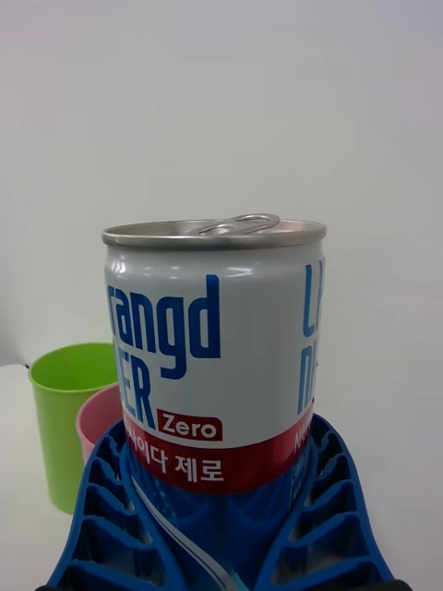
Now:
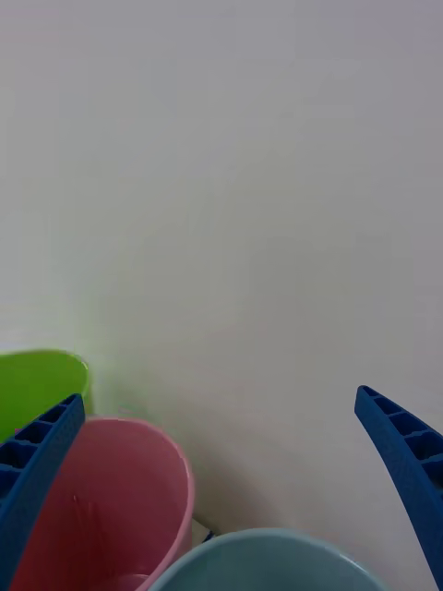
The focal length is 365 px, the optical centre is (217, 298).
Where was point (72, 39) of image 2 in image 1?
[144, 143]
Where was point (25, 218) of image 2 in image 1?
[87, 248]
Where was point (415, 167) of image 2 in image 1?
[338, 237]
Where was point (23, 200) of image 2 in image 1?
[88, 236]
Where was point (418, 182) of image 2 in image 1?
[340, 245]
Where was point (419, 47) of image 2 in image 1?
[338, 181]
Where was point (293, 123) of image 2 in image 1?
[277, 208]
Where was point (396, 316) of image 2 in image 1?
[330, 317]
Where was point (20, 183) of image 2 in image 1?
[88, 224]
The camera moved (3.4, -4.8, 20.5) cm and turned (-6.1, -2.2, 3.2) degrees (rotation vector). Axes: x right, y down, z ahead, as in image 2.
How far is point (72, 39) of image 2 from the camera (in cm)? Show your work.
Same point in image 1: (144, 143)
Lens distortion: too large to triangulate
Depth by eye ≈ 36.4 cm
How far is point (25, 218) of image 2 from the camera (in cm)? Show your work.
Same point in image 1: (87, 248)
Lens distortion: small
With the camera's turn undone = (87, 248) rotated by (6.1, 2.2, -3.2) degrees = (97, 216)
Shift in x = 97 − 25 = 72 px
Pixels from centre = 97 − 217 = -120 px
Depth = (focal length × move right − pixels from centre × move ahead) / shift = (365 × 3.4 − (-120) × 20.5) / 72 = (1241 − (-2460)) / 72 = 3701 / 72 = 51.4 cm
